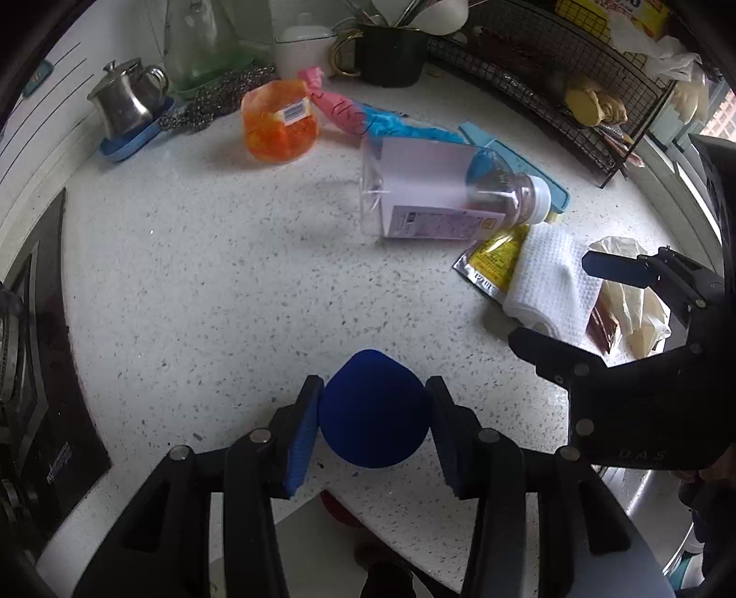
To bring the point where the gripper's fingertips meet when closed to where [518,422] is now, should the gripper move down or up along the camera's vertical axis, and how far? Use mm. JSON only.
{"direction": "down", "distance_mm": 36}

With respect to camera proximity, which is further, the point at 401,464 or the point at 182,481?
the point at 401,464

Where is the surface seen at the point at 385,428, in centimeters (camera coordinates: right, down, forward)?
(0.5, 4.3, 9.5)

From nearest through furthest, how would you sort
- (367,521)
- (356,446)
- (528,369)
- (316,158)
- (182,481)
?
(182,481)
(356,446)
(367,521)
(528,369)
(316,158)

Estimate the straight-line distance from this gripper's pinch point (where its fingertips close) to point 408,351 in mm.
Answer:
39

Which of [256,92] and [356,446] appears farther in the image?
[256,92]

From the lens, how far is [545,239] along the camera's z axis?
17.4 centimetres

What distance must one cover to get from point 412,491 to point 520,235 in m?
0.193

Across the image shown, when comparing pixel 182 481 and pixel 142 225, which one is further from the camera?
pixel 142 225

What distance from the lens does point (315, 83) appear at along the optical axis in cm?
18.0

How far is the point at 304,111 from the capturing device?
0.170 m

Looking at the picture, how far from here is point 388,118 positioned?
0.199 metres

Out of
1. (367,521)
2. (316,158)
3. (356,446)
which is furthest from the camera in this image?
(316,158)

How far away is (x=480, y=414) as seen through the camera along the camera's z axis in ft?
0.496

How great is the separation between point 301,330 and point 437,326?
0.266 ft

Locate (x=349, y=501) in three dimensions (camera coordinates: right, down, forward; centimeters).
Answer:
(-1.3, 10.7, 13.0)

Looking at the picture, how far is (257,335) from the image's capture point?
158mm

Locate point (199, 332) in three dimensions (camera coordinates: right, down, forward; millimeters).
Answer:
(-111, 15, 155)

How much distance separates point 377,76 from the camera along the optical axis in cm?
24.7

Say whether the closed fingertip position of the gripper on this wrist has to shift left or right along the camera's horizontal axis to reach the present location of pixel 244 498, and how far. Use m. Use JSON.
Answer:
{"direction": "left", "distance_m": 0.028}

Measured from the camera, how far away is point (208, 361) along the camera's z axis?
15.0cm

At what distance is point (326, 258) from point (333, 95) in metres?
0.152

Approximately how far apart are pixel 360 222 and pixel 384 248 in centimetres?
2.3

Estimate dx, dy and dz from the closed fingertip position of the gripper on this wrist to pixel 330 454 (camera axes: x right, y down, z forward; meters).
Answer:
(-0.023, 0.045, 0.009)

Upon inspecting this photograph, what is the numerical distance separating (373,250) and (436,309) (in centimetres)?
5.6

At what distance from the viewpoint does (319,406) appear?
0.324ft

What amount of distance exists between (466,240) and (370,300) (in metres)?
0.085
